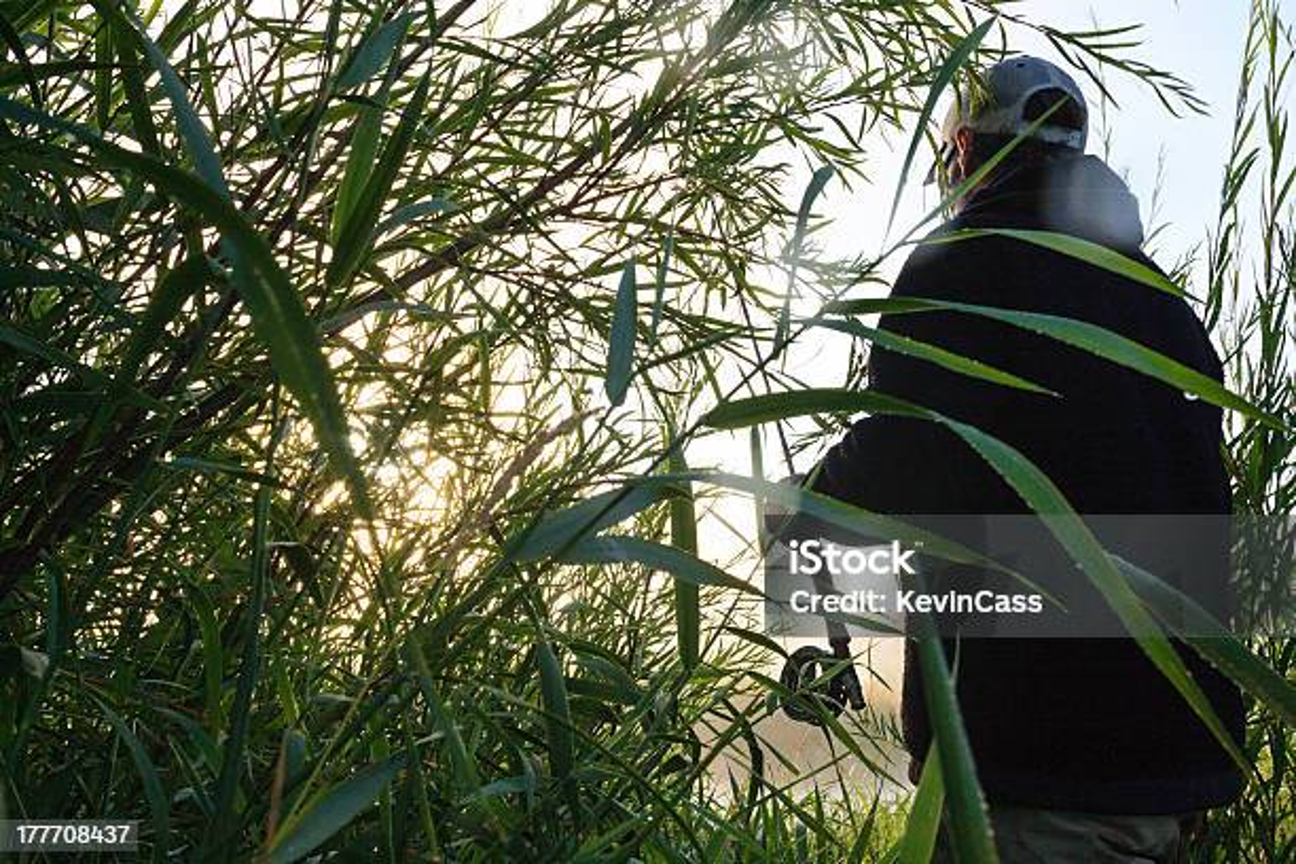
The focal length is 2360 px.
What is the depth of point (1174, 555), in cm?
289.7
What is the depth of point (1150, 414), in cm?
286.2
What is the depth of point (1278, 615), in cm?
306.4
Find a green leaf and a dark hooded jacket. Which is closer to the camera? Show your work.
Green leaf: pixel (1034, 500), depth: about 156.5 cm
Dark hooded jacket: pixel (1087, 456), depth: about 278.5 cm
Depths: 156.5 < 278.5
Answer: green leaf
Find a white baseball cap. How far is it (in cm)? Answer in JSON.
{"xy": [1013, 106], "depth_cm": 312.8}
